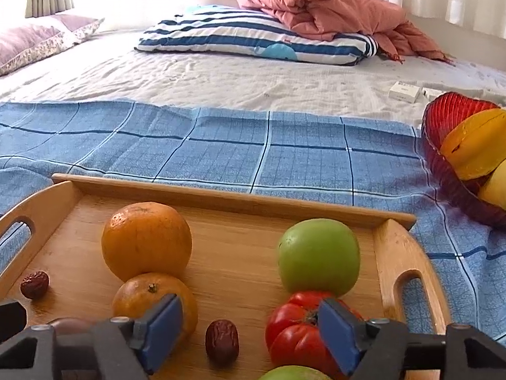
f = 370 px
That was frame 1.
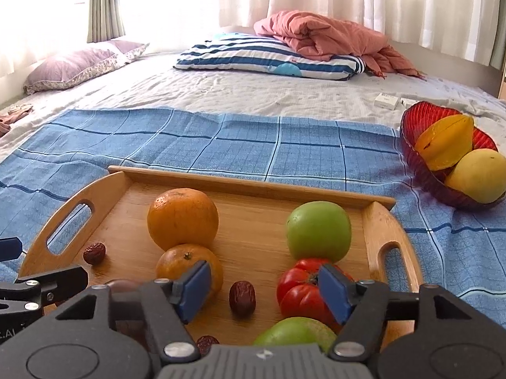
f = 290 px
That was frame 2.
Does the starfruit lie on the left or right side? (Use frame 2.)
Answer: right
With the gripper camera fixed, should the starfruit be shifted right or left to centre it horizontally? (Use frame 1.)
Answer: left
